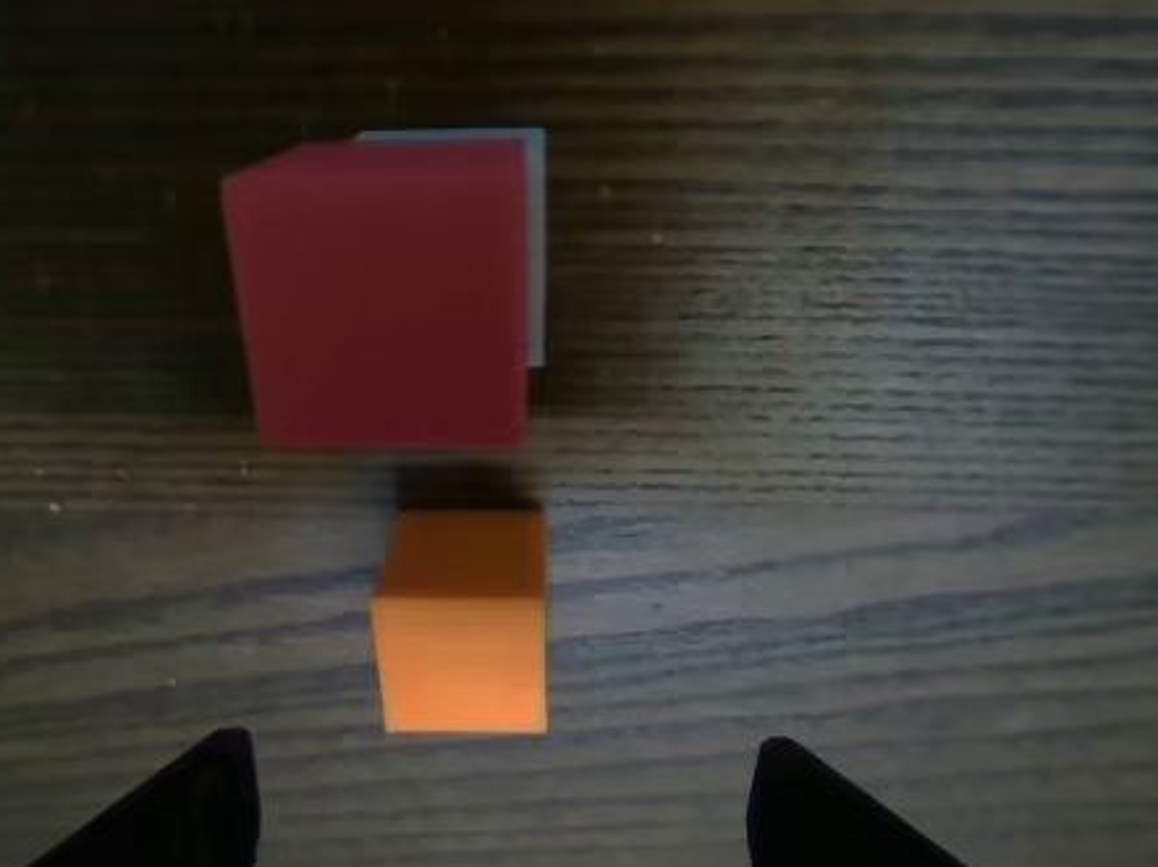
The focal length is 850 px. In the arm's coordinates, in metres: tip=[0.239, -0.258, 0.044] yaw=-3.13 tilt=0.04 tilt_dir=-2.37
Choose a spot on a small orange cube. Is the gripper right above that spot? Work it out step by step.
Small orange cube: pixel (462, 622)
Where the gripper would land: (501, 626)
Gap right in the picture ≈ -0.006 m
Gap up in the picture ≈ 0.000 m
Picture right, in the arm's axes = (cos(yaw), sin(yaw)) = (cos(-3.13), sin(-3.13)) = (-1.000, -0.012)
Picture up, in the arm's axes = (-sin(yaw), cos(yaw)) = (0.012, -1.000)
Move = gap right × picture right + gap up × picture up = -0.006 × (-1.000, -0.012) + 0.000 × (0.012, -1.000) = (0.006, 0.000) m
New position = tip + move = (0.239, -0.258) + (0.006, 0.000) = (0.245, -0.258) m
Distance to move = √(0.006² + 0.000²) = 0.006 m
Lined up (within 0.02 m)? 0.006 < 0.02, so yes
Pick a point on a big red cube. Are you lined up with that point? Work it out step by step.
Big red cube: pixel (386, 294)
Where the gripper would land: (501, 626)
Gap right in the picture ≈ -0.008 m
Gap up in the picture ≈ 0.055 m
Picture right, in the arm's axes = (cos(yaw), sin(yaw)) = (cos(-3.13), sin(-3.13)) = (-1.000, -0.012)
Picture up, in the arm's axes = (-sin(yaw), cos(yaw)) = (0.012, -1.000)
Move = gap right × picture right + gap up × picture up = -0.008 × (-1.000, -0.012) + 0.055 × (0.012, -1.000) = (0.009, -0.055) m
New position = tip + move = (0.239, -0.258) + (0.009, -0.055) = (0.248, -0.313) m
Distance to move = √(0.009² + (-0.055)²) = 0.056 m
Lined up (within 0.02 m)? 0.056 ≥ 0.02, so no
